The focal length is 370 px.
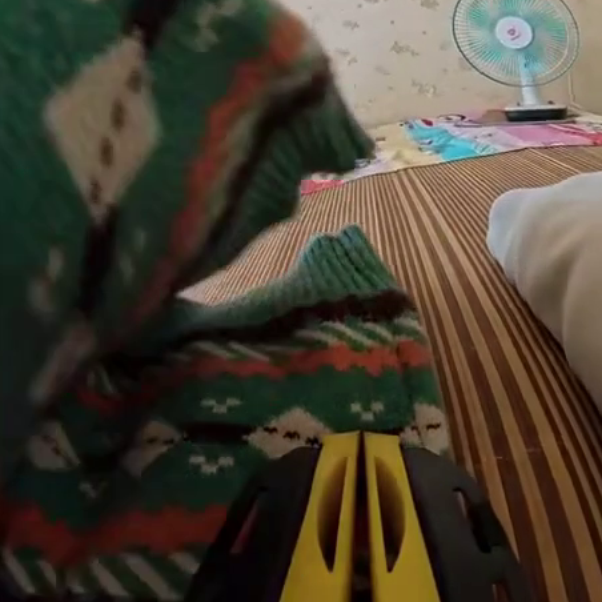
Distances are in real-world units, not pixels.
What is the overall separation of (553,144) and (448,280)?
0.68m

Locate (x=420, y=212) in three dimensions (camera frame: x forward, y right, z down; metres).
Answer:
(0.528, 0.161, -0.132)

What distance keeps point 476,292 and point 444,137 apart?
910 mm

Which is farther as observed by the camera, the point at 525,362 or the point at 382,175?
the point at 382,175

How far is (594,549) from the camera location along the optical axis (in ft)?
0.34

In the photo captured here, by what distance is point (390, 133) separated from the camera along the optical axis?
4.257 feet

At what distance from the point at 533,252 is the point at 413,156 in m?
0.73

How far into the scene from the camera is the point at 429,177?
0.69 m

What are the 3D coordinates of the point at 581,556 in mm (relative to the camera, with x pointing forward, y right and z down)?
(104, 122, 99)

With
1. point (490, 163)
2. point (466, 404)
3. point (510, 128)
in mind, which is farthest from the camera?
point (510, 128)

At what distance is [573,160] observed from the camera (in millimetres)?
600

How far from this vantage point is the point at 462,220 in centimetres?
46.1

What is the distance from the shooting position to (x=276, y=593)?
0.186ft

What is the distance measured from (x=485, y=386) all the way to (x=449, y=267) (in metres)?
0.18

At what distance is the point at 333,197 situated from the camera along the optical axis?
748 mm

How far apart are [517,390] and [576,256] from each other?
9.3cm

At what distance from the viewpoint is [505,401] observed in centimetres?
19.7

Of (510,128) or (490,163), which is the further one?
(510,128)

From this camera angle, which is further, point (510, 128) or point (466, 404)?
point (510, 128)

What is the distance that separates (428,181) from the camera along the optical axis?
66.2 centimetres

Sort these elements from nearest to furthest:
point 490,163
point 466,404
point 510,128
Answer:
1. point 466,404
2. point 490,163
3. point 510,128

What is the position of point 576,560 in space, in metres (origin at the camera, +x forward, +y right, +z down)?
(0.103, 0.119, 0.100)

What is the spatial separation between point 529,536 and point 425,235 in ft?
1.23
